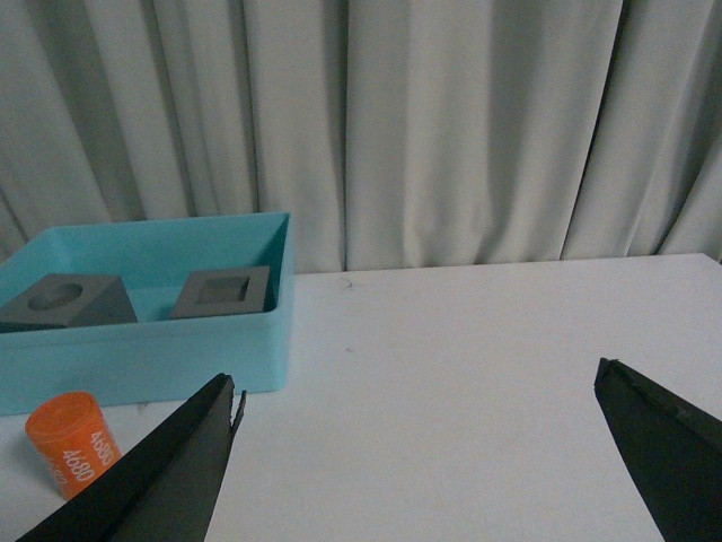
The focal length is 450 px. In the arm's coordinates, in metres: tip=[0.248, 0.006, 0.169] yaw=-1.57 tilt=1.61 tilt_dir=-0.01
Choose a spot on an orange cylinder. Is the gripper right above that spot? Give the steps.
Orange cylinder: pixel (73, 444)
Spot straight below the gripper: below the picture
Gap right in the picture ≈ -0.226 m
Gap up in the picture ≈ 0.155 m
Picture right, in the arm's axes = (cos(yaw), sin(yaw)) = (cos(-1.57), sin(-1.57)) = (0.001, -1.000)
Picture up, in the arm's axes = (-sin(yaw), cos(yaw)) = (1.000, 0.001)
Move = gap right × picture right + gap up × picture up = -0.226 × (0.001, -1.000) + 0.155 × (1.000, 0.001) = (0.155, 0.226) m
Goal = tip + move = (0.248, 0.006) + (0.155, 0.226) = (0.403, 0.232) m
Length of the move = √(0.155² + 0.226²) = 0.274 m
Lined up (within 0.02 m)? 0.274 ≥ 0.02, so no
